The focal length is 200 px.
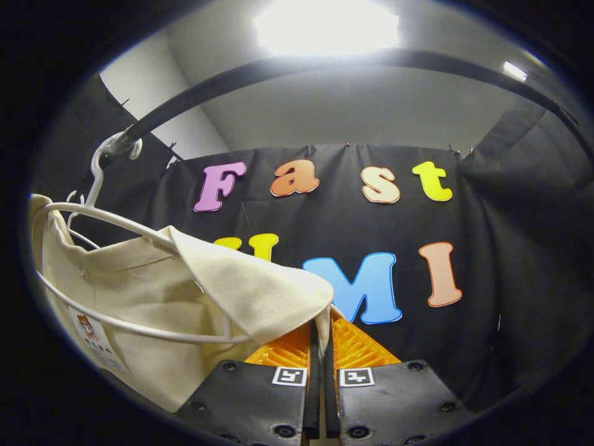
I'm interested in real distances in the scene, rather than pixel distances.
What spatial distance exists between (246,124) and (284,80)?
36.17 inches

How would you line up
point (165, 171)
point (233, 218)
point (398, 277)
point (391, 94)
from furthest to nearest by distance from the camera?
point (391, 94) > point (165, 171) > point (233, 218) > point (398, 277)

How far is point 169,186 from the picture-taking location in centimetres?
98.6

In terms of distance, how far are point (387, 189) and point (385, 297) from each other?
52.0 centimetres

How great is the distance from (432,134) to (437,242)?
2.348 m

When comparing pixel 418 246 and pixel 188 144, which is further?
pixel 188 144

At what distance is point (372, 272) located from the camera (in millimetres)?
617

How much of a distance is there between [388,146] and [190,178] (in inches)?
45.64

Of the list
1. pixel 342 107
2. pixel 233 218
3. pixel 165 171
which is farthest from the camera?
pixel 342 107

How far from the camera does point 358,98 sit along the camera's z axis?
1.786 meters

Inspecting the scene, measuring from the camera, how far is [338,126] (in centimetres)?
227.6

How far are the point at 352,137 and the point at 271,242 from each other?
7.726 feet

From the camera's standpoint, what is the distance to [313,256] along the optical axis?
27.07 inches

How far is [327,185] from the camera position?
0.862m

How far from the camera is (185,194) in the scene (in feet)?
3.114

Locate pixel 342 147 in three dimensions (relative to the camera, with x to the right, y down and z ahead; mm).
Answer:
(241, -482, 1008)

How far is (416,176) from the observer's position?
0.822 m

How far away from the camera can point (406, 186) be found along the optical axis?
0.798 meters

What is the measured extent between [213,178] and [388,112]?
7.124 ft

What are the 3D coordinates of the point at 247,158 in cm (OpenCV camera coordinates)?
(-28.9, -40.6, 104.2)

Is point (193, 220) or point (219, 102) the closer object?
point (193, 220)

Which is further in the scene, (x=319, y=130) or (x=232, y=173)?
(x=319, y=130)

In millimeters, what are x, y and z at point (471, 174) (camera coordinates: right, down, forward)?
(859, -289, 678)
